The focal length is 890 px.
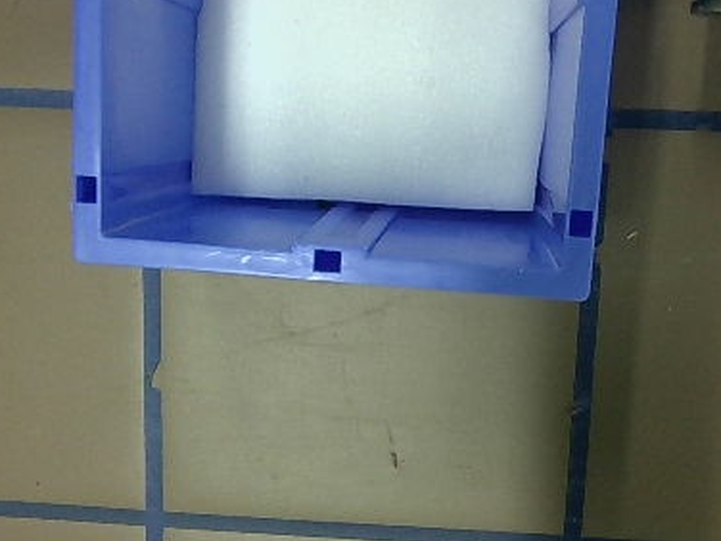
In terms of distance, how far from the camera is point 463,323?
480 mm

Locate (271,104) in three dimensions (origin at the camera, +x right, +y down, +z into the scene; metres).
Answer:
(-0.044, -0.082, 0.441)

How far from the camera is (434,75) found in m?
0.429

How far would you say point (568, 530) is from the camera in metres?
0.494

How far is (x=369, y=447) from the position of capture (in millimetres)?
500

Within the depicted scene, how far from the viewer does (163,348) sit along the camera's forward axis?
50.6 cm

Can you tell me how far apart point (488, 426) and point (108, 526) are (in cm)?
23.1

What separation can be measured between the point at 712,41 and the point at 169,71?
10.48 inches

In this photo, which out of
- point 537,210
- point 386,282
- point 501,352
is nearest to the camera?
point 386,282

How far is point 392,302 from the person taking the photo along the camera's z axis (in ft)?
1.585

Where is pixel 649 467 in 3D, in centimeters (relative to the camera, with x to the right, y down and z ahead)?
(15.9, 10.8, 48.1)

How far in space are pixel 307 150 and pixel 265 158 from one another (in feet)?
0.071

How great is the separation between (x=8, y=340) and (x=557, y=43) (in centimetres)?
34.3

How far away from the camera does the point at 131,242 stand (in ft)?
1.161

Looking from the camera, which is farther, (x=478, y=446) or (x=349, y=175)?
(x=478, y=446)

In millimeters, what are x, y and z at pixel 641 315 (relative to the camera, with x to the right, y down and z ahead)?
(150, 24, 466)

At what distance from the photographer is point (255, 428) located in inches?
19.97

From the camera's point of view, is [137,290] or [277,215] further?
[137,290]

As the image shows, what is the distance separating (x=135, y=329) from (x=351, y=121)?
17.5cm

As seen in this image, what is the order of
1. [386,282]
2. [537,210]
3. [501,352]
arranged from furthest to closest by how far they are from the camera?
1. [501,352]
2. [537,210]
3. [386,282]

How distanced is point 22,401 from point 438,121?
290mm

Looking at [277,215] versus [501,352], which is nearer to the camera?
[277,215]

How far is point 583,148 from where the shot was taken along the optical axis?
12.87 inches
